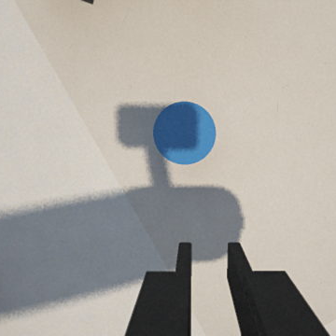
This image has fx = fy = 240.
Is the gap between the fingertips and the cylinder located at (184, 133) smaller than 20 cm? yes
